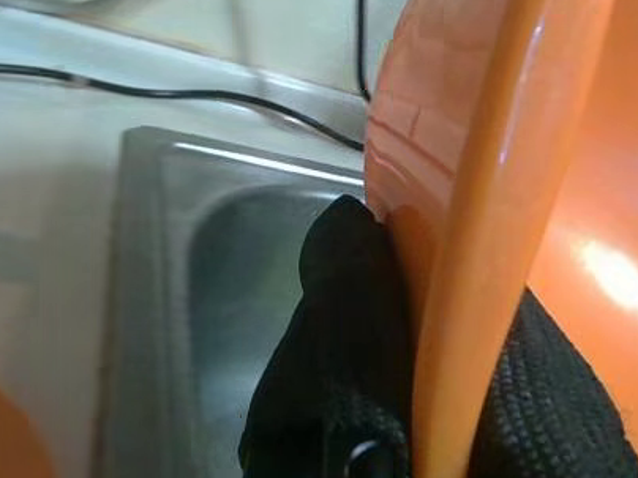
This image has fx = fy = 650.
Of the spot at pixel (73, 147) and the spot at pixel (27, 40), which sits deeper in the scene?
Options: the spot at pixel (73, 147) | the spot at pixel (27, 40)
the spot at pixel (27, 40)
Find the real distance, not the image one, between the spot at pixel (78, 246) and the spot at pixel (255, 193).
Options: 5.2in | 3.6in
5.2in
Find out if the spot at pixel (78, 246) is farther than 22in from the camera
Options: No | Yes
No
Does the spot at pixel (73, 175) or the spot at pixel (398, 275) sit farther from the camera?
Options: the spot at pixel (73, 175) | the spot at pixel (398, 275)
the spot at pixel (73, 175)
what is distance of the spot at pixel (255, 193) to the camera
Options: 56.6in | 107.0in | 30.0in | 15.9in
15.9in
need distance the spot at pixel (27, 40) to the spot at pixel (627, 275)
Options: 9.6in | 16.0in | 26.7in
16.0in
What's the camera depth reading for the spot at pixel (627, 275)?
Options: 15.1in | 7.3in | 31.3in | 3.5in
7.3in
